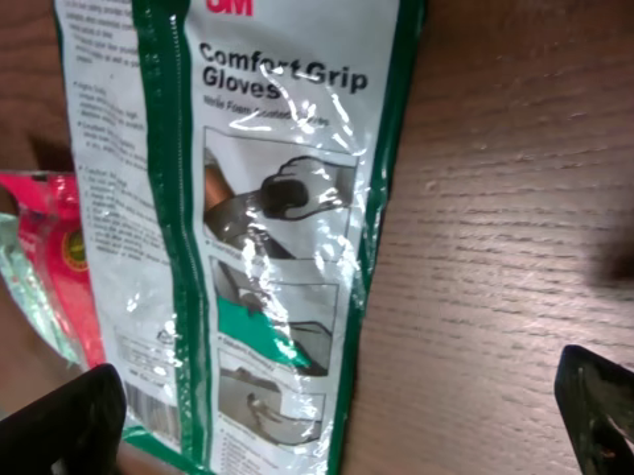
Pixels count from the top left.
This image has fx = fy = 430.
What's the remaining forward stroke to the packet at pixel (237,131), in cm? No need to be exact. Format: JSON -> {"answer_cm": 5}
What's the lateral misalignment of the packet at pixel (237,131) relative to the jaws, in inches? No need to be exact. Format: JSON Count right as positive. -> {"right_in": -1}
